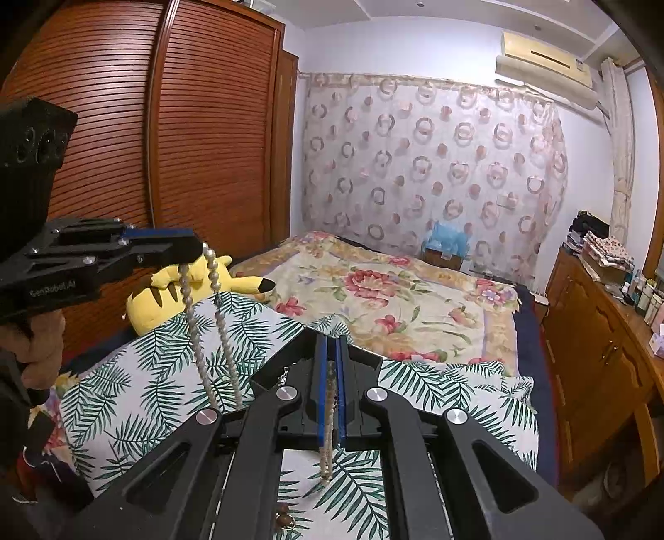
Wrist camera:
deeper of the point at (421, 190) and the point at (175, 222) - the point at (421, 190)
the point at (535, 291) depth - 5.3 feet
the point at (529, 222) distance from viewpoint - 4.9 feet
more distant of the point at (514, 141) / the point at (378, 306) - the point at (514, 141)
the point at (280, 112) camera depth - 4.1 feet
